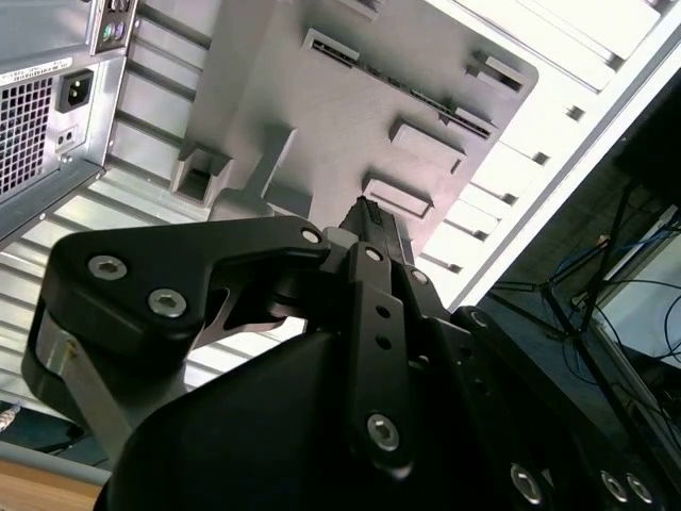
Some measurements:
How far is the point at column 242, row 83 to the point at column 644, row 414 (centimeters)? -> 124.1
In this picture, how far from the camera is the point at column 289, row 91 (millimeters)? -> 306
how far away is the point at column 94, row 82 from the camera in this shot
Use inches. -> 11.5
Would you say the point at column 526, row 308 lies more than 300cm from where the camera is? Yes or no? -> no
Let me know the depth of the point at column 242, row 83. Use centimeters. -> 30.4
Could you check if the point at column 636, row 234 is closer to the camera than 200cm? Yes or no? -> yes
